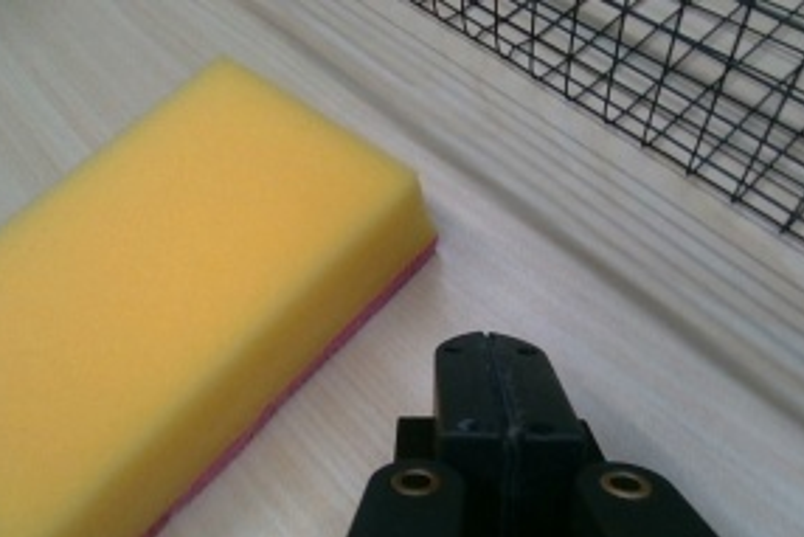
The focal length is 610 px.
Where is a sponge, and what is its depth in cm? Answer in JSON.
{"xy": [91, 358], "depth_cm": 11.9}
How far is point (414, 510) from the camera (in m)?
0.065
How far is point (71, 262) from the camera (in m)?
0.129
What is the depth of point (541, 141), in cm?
16.6
